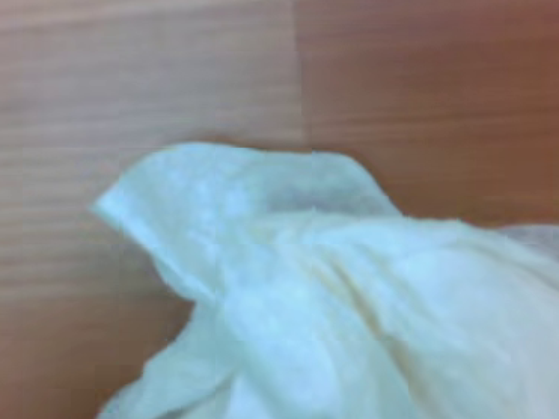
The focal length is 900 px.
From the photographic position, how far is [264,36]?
234mm

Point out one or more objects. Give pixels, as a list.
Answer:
- tissue [381,401]

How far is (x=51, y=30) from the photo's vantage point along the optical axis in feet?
0.777

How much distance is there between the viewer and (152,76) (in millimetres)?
236

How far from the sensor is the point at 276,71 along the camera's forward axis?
0.769 feet

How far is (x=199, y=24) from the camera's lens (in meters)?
0.234
